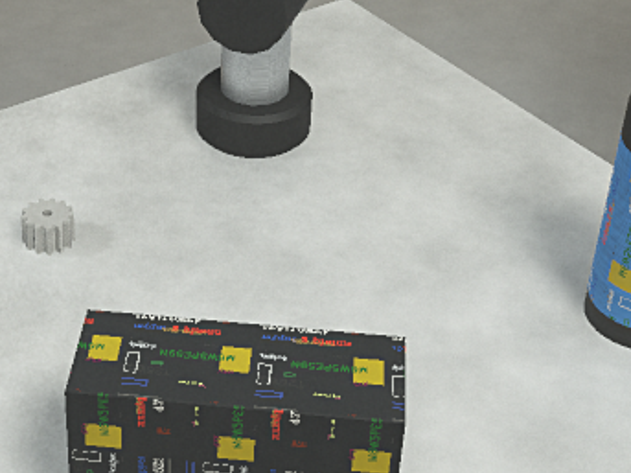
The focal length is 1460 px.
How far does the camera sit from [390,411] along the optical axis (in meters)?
0.688

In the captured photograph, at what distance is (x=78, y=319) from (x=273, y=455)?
213 millimetres

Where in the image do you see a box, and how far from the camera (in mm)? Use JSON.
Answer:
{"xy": [236, 431], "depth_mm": 693}

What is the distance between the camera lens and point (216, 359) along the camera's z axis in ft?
2.324

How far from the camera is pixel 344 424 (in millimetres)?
686

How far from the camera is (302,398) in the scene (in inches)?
27.21

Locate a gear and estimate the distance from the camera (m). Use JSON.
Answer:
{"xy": [48, 227], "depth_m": 0.904}

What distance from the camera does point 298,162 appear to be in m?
1.014

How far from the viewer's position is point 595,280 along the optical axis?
882 millimetres

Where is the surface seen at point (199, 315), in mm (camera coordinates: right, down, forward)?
(-70, 48, 878)

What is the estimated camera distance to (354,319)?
0.884 meters

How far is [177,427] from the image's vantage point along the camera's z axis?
0.694 meters

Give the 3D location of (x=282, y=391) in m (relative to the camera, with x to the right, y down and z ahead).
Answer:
(-0.016, 0.073, 0.694)
